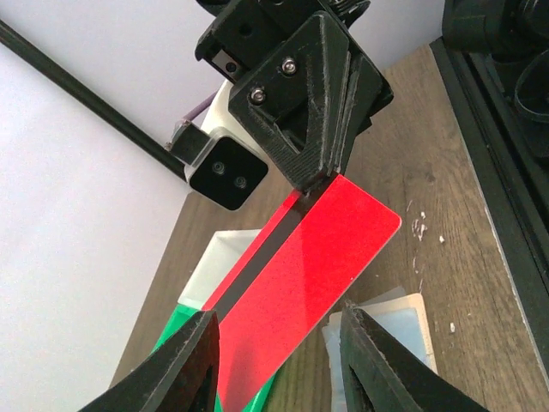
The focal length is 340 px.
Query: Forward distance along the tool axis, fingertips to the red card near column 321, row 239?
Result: 2.7 cm more.
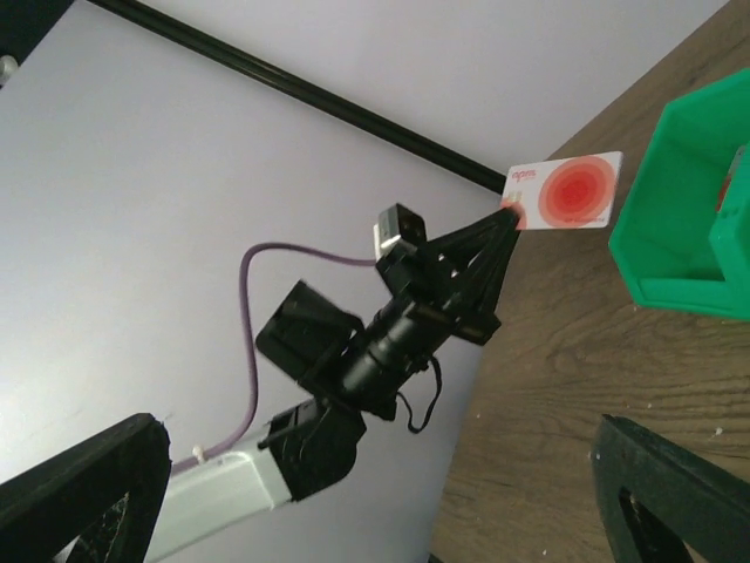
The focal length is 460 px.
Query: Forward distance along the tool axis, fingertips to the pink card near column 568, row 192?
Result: 24.5 cm more.
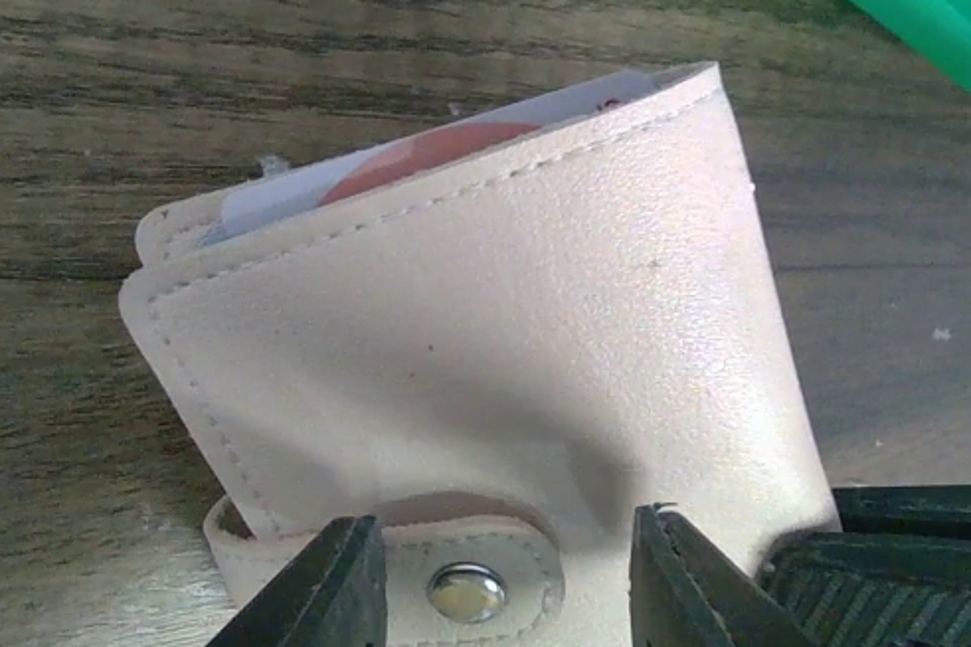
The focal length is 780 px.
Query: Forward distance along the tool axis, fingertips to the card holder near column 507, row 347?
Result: 0.8 cm more.
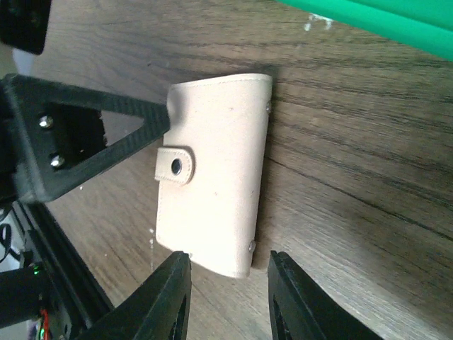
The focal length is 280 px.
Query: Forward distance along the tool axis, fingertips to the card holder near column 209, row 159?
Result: 7.0 cm more.
